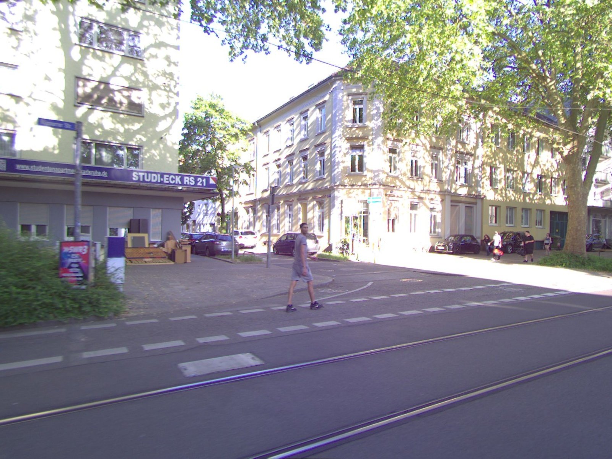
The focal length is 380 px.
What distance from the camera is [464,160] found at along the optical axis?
33298mm

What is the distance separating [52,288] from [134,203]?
12847 mm

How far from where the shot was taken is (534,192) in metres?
38.3

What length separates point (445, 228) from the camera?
3128 centimetres

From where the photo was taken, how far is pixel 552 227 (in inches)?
1617

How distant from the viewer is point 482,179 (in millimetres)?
33856

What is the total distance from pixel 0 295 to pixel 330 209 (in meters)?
23.3

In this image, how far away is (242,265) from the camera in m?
16.6

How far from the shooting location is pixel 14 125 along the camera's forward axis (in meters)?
16.4

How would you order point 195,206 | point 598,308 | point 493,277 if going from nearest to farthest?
point 598,308, point 493,277, point 195,206

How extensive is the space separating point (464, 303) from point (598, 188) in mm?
50731

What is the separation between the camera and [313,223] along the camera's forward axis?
99.9ft

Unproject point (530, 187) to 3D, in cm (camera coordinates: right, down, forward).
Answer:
(2255, -406, 3803)

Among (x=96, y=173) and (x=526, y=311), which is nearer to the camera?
(x=526, y=311)

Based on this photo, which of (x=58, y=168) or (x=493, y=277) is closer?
(x=493, y=277)

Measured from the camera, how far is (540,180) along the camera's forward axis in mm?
39460

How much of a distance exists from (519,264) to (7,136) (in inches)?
989

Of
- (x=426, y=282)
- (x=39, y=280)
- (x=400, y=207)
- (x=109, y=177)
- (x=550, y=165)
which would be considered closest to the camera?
(x=39, y=280)

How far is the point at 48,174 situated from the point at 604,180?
56637mm

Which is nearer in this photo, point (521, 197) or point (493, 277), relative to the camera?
point (493, 277)

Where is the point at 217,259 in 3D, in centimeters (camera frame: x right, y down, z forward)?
(-451, 147, 1898)

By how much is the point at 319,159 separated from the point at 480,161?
14.9m

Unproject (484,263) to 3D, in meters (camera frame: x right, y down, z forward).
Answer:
(9.28, 1.71, 19.73)
